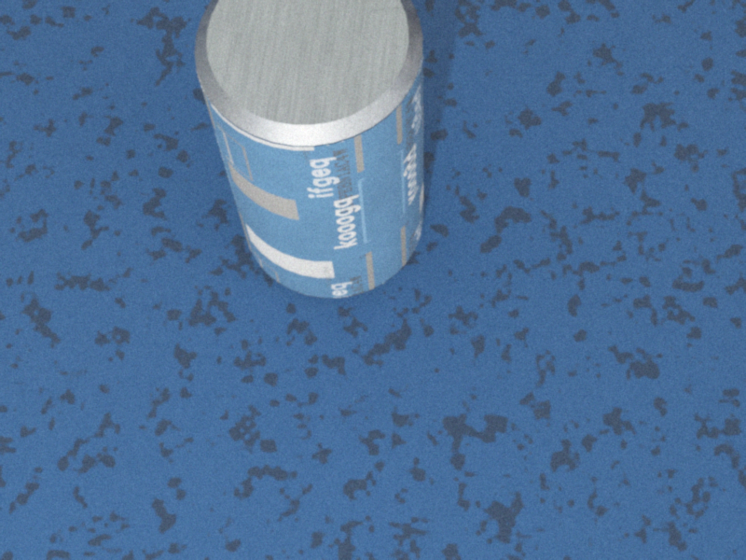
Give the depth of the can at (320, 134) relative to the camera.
37.0 centimetres
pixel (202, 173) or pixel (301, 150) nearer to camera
pixel (301, 150)
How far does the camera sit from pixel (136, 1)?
53.3 centimetres
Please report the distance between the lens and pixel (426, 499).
45.0 centimetres
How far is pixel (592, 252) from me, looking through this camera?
48.3 centimetres
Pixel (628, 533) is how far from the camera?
44.4 centimetres
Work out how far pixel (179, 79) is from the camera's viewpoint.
51.8 centimetres
